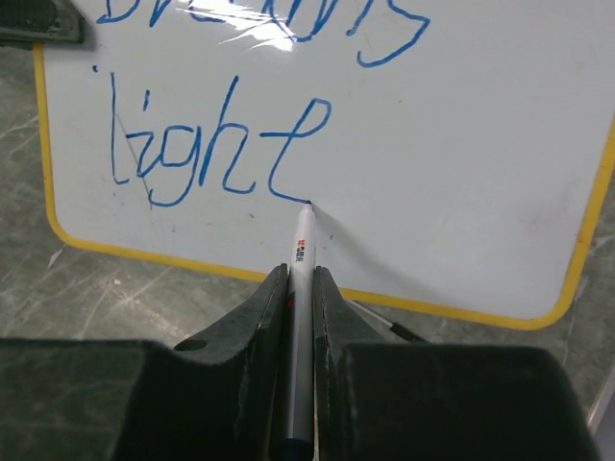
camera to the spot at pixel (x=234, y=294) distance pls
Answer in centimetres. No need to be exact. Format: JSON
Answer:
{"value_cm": 43}
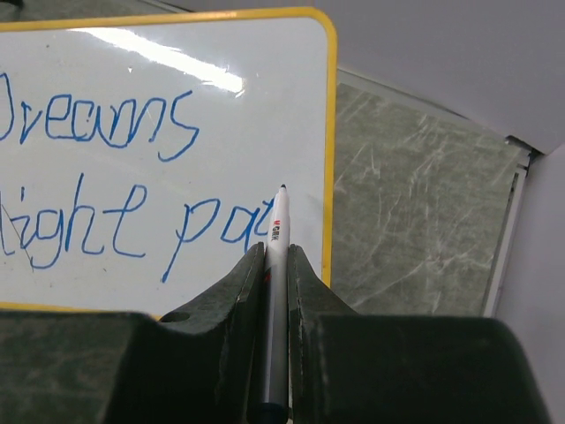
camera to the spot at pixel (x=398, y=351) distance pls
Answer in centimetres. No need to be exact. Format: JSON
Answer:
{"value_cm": 3}
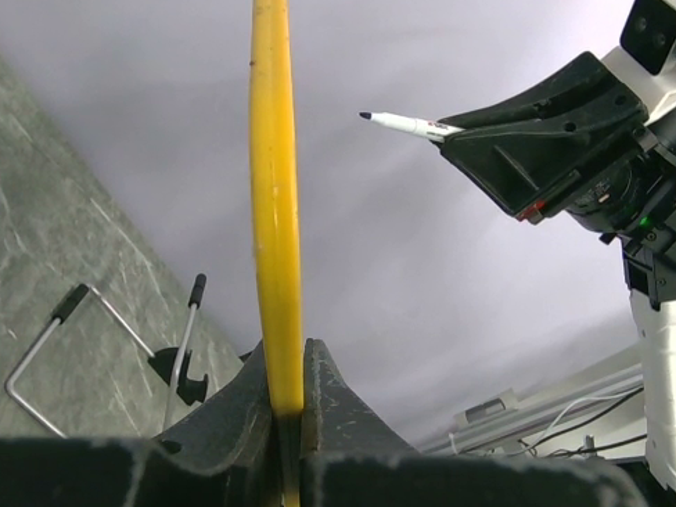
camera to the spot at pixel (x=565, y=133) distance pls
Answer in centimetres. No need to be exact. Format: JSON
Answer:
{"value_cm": 33}
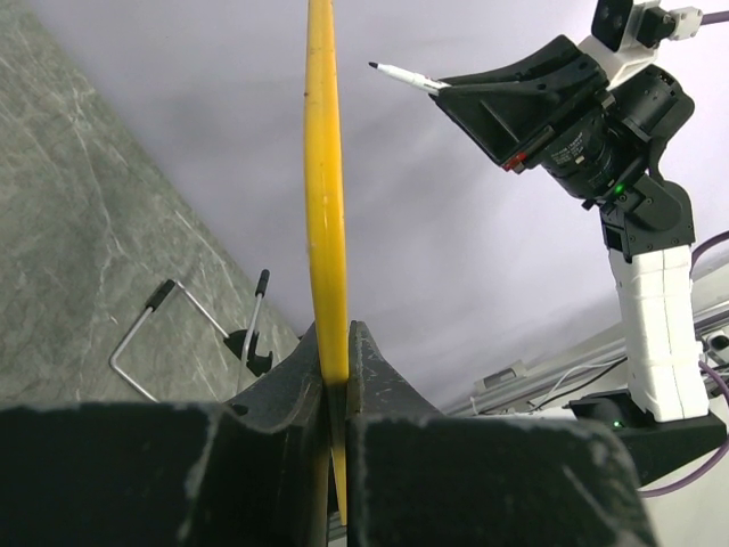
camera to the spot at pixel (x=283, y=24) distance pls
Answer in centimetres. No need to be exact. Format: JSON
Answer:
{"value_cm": 56}
